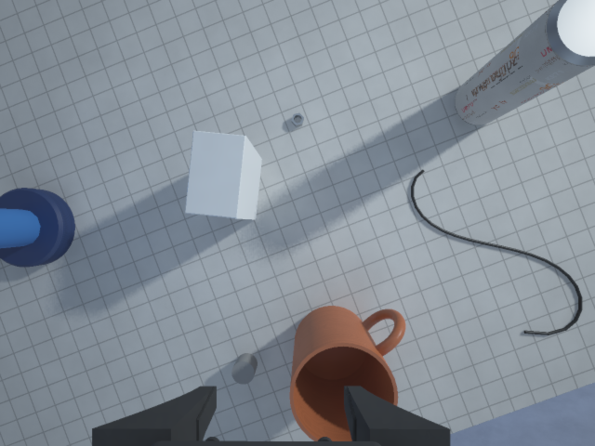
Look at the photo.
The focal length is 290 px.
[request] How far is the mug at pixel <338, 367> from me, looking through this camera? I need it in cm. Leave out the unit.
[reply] 33.5
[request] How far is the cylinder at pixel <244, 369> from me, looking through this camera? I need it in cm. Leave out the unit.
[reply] 32.1
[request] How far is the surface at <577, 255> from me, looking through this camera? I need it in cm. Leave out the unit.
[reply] 33.1
